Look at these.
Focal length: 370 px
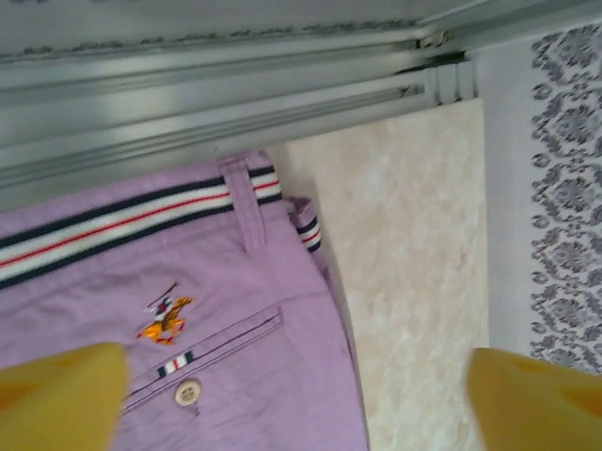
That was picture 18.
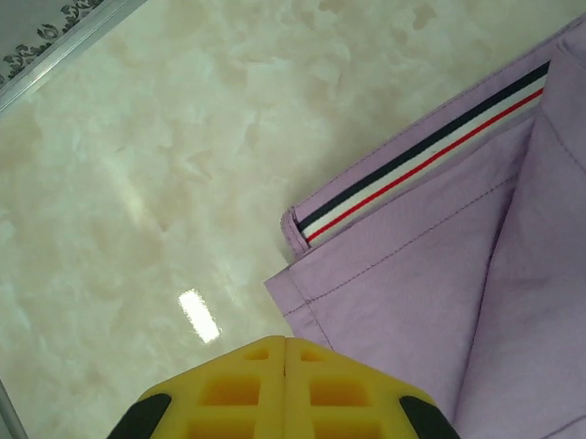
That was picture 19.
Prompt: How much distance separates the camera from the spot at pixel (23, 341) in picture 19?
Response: about 0.228 m

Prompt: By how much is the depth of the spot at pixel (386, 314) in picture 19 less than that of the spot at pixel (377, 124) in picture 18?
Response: 0.087 m

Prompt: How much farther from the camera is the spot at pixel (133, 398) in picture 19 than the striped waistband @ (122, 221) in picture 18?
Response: 0.045 m

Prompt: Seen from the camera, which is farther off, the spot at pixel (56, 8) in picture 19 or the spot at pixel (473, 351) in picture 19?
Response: the spot at pixel (56, 8) in picture 19

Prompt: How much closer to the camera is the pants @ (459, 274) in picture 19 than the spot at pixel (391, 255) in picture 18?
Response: 0.121 m

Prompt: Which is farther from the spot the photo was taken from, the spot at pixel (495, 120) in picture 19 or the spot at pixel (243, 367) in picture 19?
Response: the spot at pixel (495, 120) in picture 19

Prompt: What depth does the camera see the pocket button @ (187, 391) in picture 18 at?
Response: about 0.213 m

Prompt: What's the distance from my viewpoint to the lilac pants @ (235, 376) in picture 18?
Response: about 0.228 m

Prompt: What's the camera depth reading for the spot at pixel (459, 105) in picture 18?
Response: about 0.325 m

